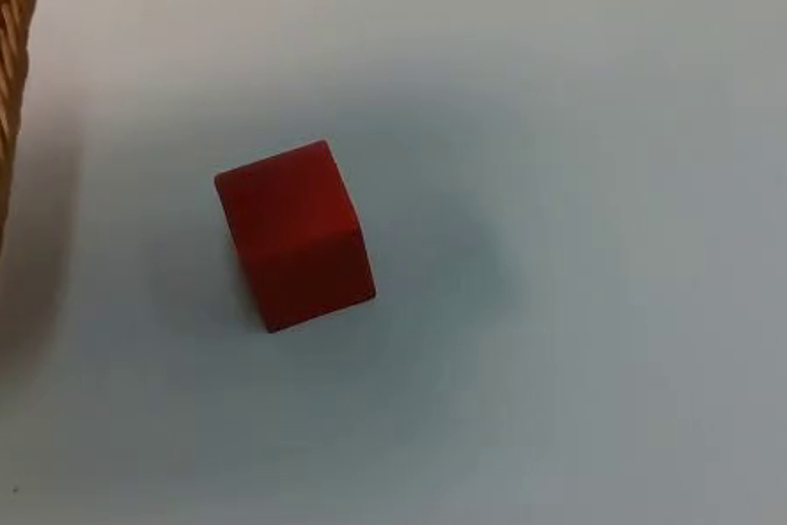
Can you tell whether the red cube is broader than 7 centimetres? No.
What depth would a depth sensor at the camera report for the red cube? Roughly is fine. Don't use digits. Forty-two centimetres.
